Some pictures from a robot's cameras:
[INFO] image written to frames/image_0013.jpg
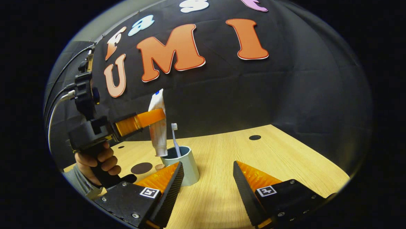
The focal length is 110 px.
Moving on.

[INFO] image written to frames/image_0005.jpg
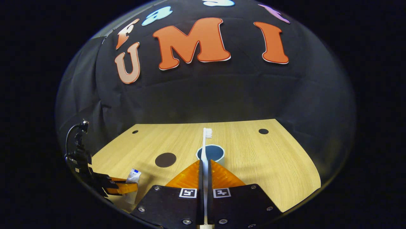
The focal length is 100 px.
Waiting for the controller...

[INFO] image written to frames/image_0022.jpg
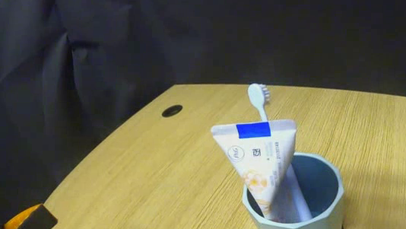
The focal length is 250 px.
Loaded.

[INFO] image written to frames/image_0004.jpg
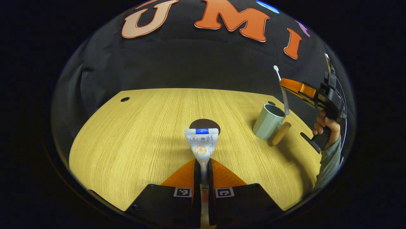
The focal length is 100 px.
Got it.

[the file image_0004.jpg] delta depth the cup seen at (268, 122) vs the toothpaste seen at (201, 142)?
Around 11.6 cm, I think.
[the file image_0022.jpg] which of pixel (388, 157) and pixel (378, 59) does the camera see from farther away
Pixel (378, 59) is more distant.
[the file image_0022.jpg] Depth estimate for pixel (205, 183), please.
Around 35.7 cm.
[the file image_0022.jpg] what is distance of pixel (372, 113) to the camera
That's 35.2 cm.
